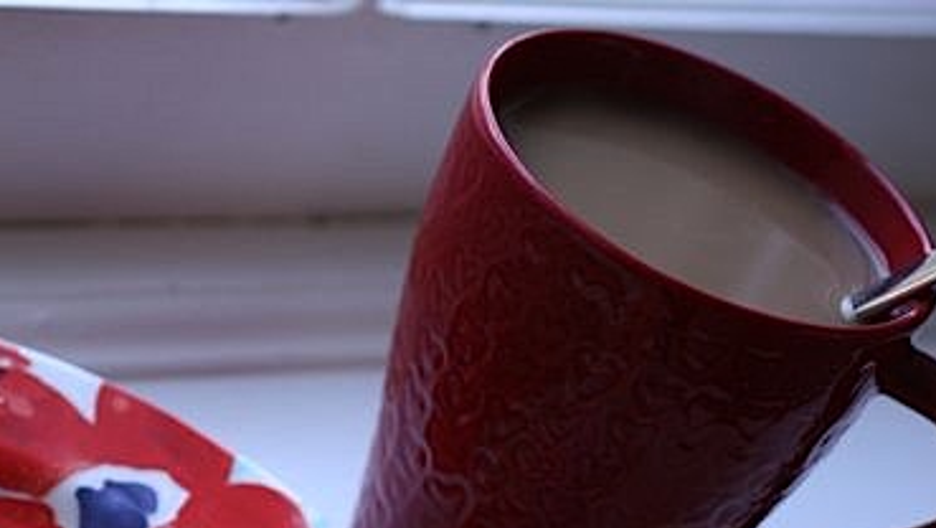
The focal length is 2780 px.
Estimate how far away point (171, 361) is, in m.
0.590
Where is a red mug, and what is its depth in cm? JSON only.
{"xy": [630, 397], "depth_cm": 48.1}
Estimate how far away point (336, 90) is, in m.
0.612
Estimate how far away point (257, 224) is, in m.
0.634
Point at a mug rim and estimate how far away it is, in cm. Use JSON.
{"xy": [759, 100], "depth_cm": 52.7}
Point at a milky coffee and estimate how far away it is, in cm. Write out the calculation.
Location: (693, 204)
Edges: (500, 112), (861, 285)
Span in the image = √((861 − 500)² + (285 − 112)²) = 400 px
Physical span ≈ 7.4 cm
Distance from the camera = focal length × physical span ÷ span in the image = 2780 × 7.4 ÷ 400 = 51.4 cm
